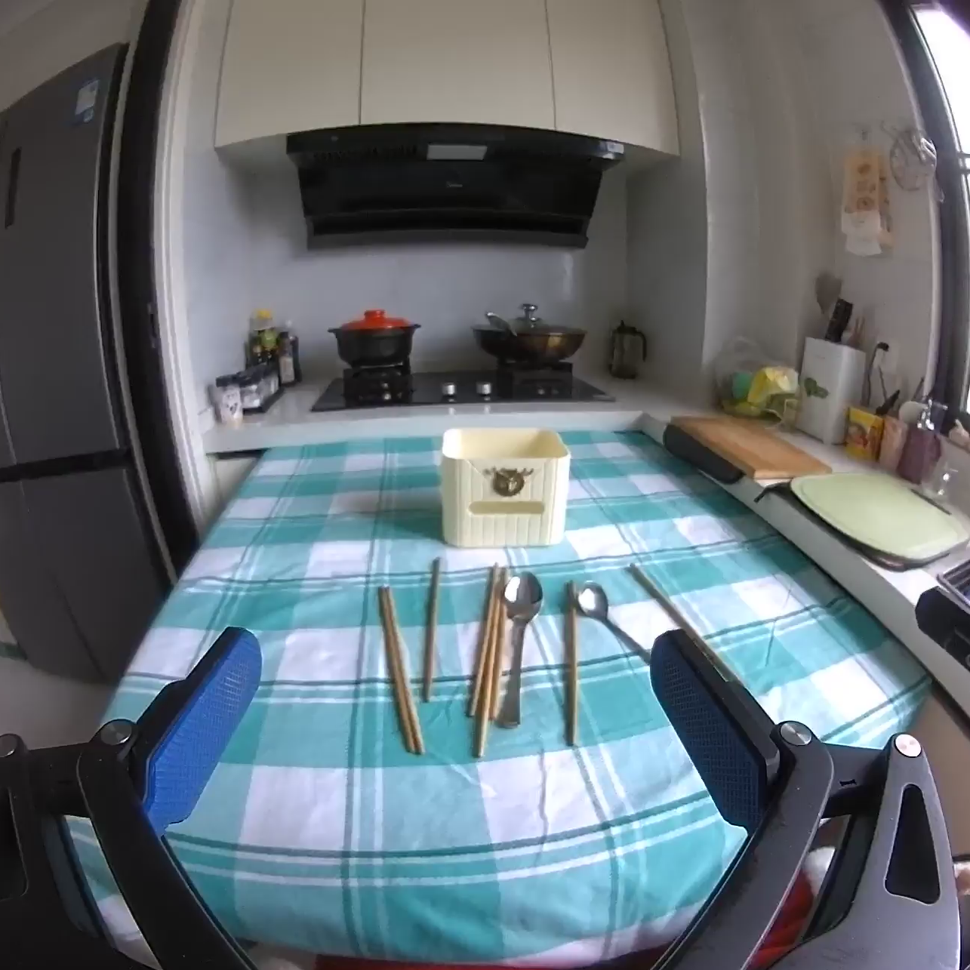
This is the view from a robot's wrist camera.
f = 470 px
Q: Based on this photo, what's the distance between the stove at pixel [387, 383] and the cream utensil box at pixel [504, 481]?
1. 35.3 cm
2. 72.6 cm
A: 2. 72.6 cm
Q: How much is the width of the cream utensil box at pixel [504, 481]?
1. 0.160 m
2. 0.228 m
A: 1. 0.160 m
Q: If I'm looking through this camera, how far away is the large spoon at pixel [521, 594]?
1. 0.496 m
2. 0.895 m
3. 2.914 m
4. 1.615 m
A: 1. 0.496 m
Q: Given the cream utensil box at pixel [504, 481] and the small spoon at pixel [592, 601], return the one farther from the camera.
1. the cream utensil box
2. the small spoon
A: 1. the cream utensil box
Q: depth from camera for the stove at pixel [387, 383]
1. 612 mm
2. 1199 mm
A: 2. 1199 mm
